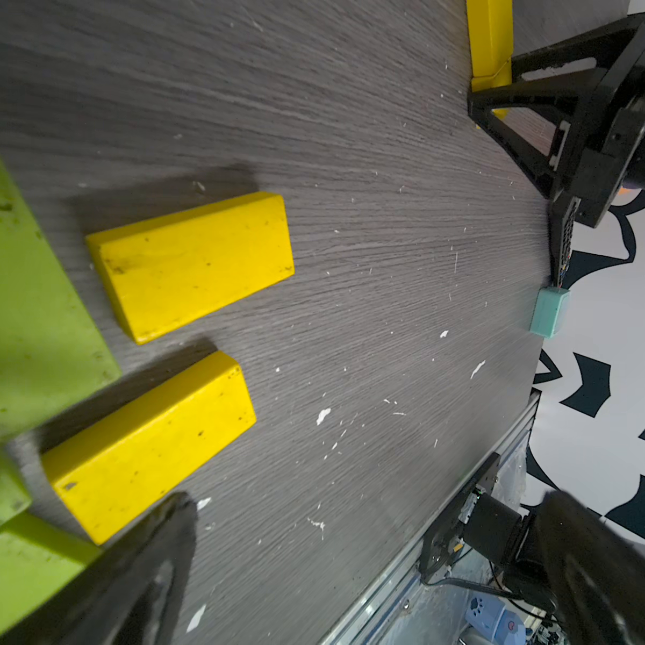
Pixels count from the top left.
What's the remaining forward stroke to the small yellow block at [486, 48] (inches)? A rough figure will do. Format: JSON
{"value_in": 8}

How far should you strafe to line up with the small yellow block at [486, 48] (inches)? A rough figure will do. Format: JSON Use signs: + is right.
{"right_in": 3}

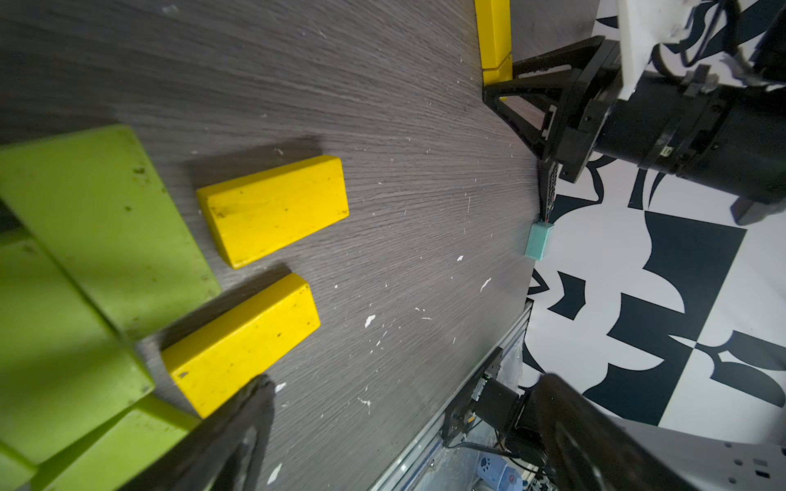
What's the remaining forward stroke to the small yellow block at [492, 16] (inches)? A rough figure will do. Format: JSON
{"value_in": 8}

How far should you strafe to line up with the small yellow block at [492, 16] (inches)? A rough figure will do. Format: JSON Use signs: + is right.
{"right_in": 3}

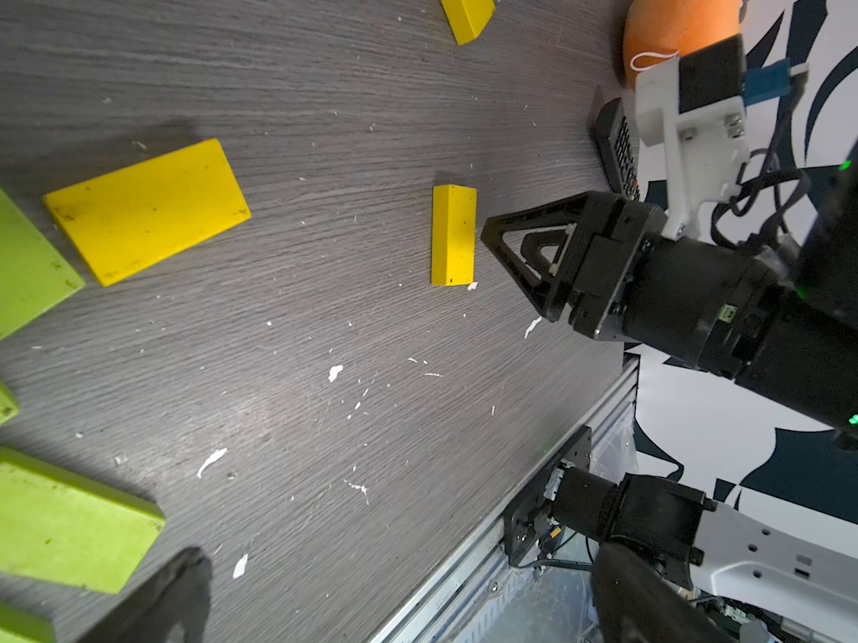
What's the remaining forward stroke to the small yellow block at [465, 31] (inches)? A rough figure will do. Format: JSON
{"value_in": 10}

How far should you strafe to line up with the small yellow block at [465, 31] (inches)? A rough figure will do. Format: JSON Use signs: + is right.
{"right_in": 2}

